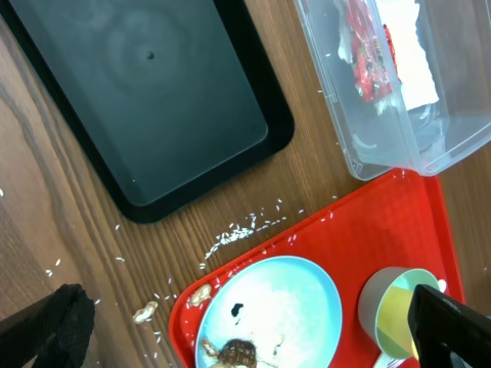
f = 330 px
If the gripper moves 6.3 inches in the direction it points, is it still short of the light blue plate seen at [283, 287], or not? yes
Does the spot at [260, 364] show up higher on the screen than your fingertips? No.
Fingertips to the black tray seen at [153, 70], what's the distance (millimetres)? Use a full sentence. The Euclidean distance from the gripper fingertips to the black tray seen at [153, 70] is 278 millimetres.
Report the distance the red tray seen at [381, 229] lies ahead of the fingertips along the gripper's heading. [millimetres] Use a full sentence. The gripper's remaining advance to be level with the red tray seen at [381, 229] is 307 millimetres.
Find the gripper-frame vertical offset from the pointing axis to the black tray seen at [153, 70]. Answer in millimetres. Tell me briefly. You'd move 31 millimetres up.
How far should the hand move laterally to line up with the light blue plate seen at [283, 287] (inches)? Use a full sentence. Lining my fingers up with the light blue plate seen at [283, 287] takes a sideways move of 1.5 inches right.
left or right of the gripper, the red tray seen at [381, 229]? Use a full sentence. With the gripper as reference, the red tray seen at [381, 229] sits to the right.
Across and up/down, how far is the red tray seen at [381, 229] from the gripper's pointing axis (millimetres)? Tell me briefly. Move the gripper 177 millimetres right and 181 millimetres down.
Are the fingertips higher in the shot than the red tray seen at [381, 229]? No.
